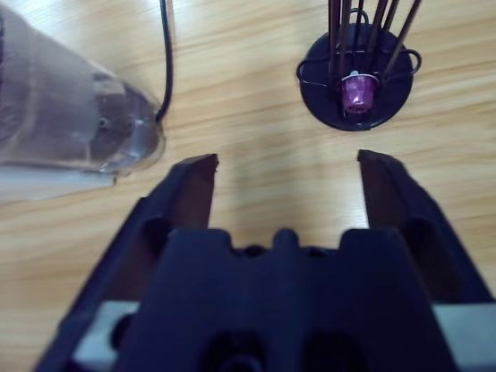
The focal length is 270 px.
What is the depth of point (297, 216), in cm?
27.1
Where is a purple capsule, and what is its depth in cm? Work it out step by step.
Pixel: (359, 86)
Opposite edges: (352, 112), (361, 74)
Apparent size = √((361 - 352)² + (112 - 74)²) = 39 px
True size ≈ 3.4 cm
Depth = focal length × true size / apparent size = 270 × 3.4 / 39 = 23.5 cm
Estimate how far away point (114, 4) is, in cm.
33.2
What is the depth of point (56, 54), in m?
0.185
